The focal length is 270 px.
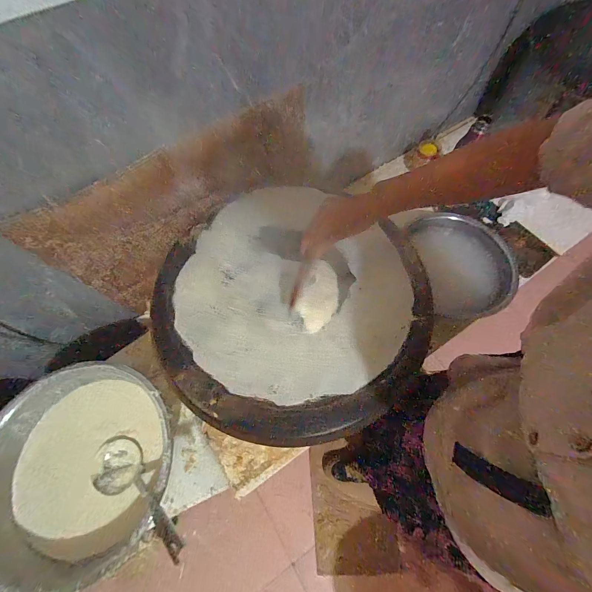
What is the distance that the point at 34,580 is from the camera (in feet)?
1.614

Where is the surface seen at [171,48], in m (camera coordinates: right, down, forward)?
(-0.194, -0.386, 0.425)

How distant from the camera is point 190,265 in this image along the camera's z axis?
55.1 centimetres

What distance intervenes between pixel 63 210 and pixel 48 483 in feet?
1.865

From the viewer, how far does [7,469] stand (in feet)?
1.887

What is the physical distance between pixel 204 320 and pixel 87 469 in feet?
1.463

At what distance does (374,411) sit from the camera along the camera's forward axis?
17.16 inches

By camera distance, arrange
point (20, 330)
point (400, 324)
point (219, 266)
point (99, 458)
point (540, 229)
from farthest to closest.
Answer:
point (540, 229) → point (20, 330) → point (99, 458) → point (219, 266) → point (400, 324)

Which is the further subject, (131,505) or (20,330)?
(20,330)

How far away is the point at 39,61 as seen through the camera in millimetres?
360

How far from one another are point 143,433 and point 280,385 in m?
0.399

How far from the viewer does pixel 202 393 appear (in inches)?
17.76

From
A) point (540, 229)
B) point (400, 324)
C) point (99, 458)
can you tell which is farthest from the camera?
point (540, 229)

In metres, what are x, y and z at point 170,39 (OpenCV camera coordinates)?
(-0.191, -0.390, 0.416)

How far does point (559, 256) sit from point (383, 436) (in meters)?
0.834

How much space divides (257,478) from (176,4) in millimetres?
868

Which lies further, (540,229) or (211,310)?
(540,229)

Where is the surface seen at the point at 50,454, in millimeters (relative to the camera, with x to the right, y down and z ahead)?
(-541, 349, 601)

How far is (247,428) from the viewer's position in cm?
43.3

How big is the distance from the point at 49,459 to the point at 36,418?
0.100 m

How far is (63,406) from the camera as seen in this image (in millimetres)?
637

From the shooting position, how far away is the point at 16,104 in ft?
1.247

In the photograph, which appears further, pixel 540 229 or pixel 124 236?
pixel 540 229
